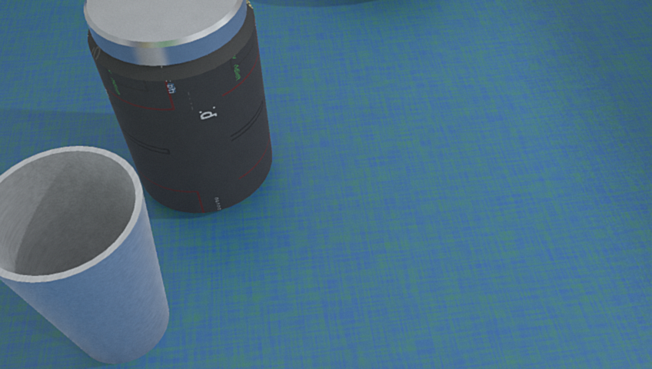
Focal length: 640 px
### How far off is the cup near (69, 231) from whoever took this picture?
1. 9.0 inches
2. 19.4 inches
3. 13.2 inches
4. 28.5 inches
3. 13.2 inches

### How far off is point (14, 58) from whoever took this picture?
1. 111.6 inches
2. 63.1 inches
3. 35.7 inches
4. 20.2 inches
4. 20.2 inches

### How far off is point (260, 40) from whoever took this picture?
1. 20.5 inches
2. 12.4 inches
1. 20.5 inches

### How far off is point (124, 37) from whoever took this picture?
1. 38.5 inches
2. 12.1 inches
3. 21.6 inches
4. 6.8 inches
2. 12.1 inches

### How far off is point (239, 90) from whoever took this picture?
1. 27.0 inches
2. 53.3 inches
3. 13.7 inches
4. 6.9 inches
3. 13.7 inches

### How far off is point (420, 232) from whoever took this picture?
1. 15.8 inches
2. 39.6 inches
3. 10.0 inches
4. 25.0 inches
1. 15.8 inches

### what depth is point (96, 18) at
1. 12.5 inches
2. 25.6 inches
1. 12.5 inches

### Where along the depth axis is point (437, 3), counting from the camera?
1. 21.5 inches
2. 50.7 inches
3. 33.0 inches
1. 21.5 inches

